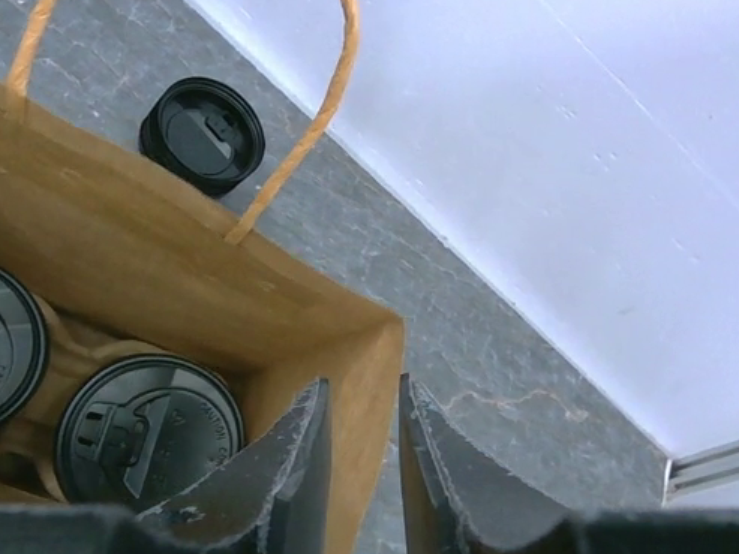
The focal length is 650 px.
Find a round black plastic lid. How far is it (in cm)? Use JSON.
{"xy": [200, 125], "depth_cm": 53.5}
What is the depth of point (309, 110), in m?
0.689
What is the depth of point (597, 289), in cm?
68.3
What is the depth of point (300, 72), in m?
0.683
